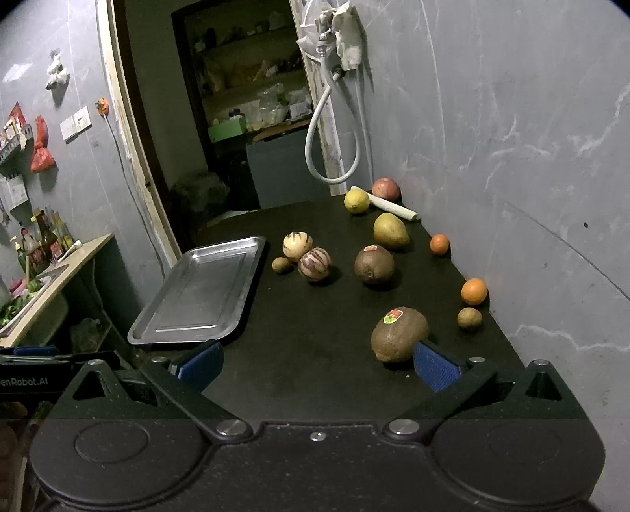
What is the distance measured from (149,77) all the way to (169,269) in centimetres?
163.5

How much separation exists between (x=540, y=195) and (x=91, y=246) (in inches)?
54.22

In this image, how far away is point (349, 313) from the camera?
38.9cm

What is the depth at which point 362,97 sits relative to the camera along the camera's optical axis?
795mm

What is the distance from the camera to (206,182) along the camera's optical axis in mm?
1835

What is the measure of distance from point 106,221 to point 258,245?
91.3 centimetres

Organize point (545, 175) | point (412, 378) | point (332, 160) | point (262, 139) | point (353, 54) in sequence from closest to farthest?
point (545, 175)
point (412, 378)
point (353, 54)
point (332, 160)
point (262, 139)

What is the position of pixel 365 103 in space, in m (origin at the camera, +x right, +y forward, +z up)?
(0.142, 0.774, 0.500)

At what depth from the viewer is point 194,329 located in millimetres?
418

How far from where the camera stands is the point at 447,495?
0.112 ft

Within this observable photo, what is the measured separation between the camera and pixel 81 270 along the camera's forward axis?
0.980m

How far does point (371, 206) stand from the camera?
675mm

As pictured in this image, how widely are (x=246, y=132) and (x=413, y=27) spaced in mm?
1961

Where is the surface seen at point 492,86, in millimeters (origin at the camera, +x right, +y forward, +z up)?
(174, 213, 184)

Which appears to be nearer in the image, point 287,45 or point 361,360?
point 361,360

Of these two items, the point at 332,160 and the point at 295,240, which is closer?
the point at 295,240

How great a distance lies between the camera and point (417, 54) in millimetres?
347

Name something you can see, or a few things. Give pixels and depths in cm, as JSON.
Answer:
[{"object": "tray", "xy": [201, 292], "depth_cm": 50.7}, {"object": "large brown stickered fruit", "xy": [400, 334], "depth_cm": 28.5}, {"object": "small brown fruit", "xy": [469, 318], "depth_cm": 30.4}]
